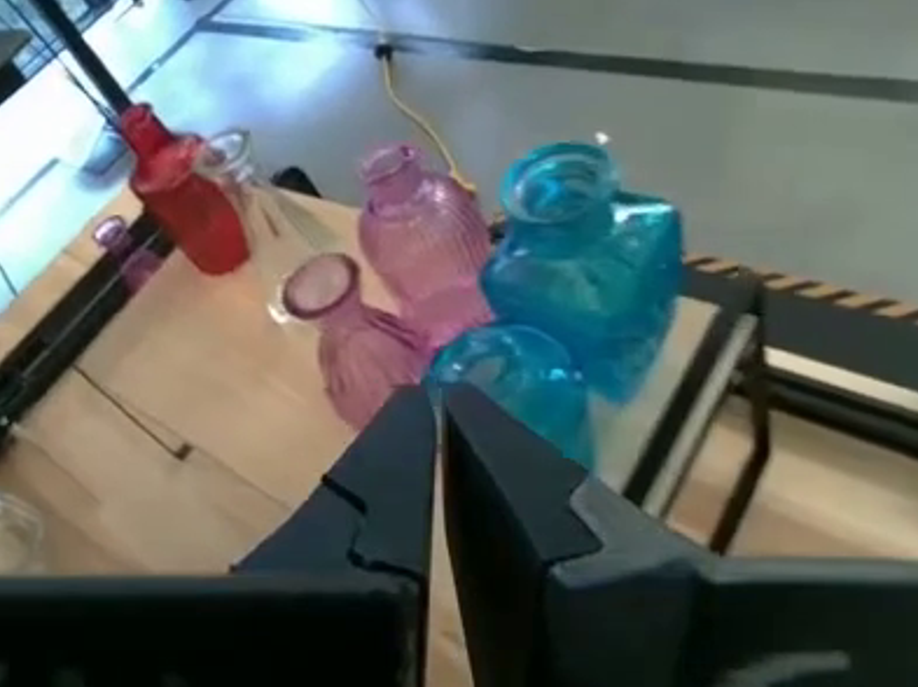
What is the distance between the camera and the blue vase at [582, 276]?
Roughly 30.1 centimeters.

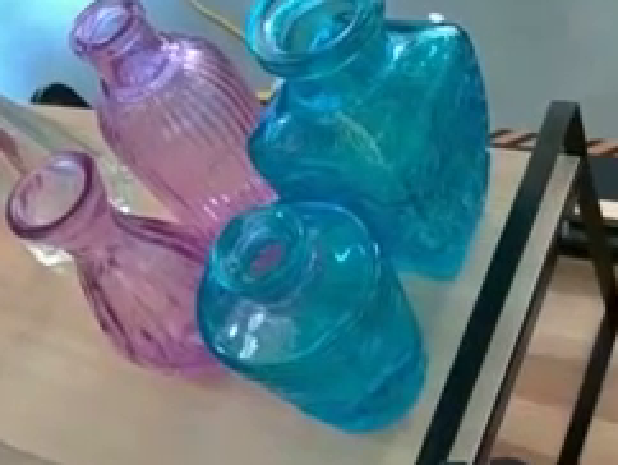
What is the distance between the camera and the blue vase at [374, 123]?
Roughly 27.1 centimeters.

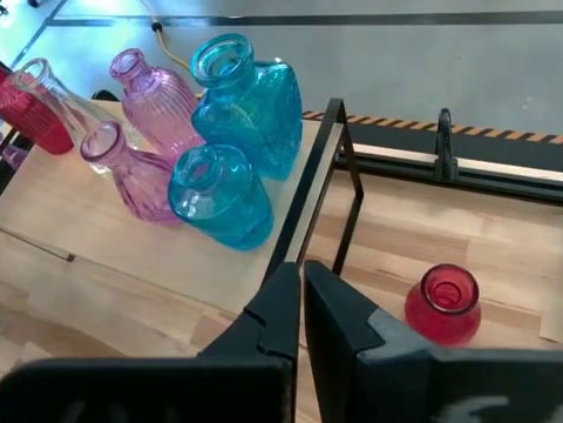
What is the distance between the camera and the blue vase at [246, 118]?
Roughly 27.2 centimeters.

